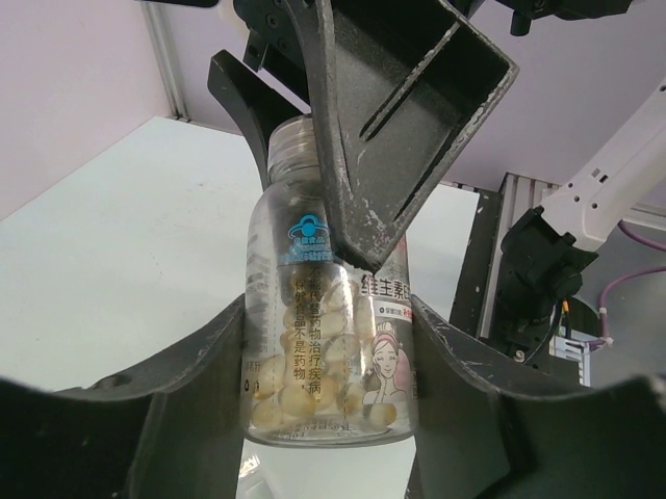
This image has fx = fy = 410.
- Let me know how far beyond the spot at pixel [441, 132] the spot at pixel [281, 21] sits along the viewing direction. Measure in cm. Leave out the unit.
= 4.3
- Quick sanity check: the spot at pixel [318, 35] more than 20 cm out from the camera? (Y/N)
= N
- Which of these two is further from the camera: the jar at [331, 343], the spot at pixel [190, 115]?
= spot at pixel [190, 115]
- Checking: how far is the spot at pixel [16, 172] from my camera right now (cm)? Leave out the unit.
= 63.4
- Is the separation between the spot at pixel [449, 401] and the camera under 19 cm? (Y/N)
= Y
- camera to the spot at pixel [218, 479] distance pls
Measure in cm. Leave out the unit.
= 8.2
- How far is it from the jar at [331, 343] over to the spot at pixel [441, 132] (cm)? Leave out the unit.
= 7.1
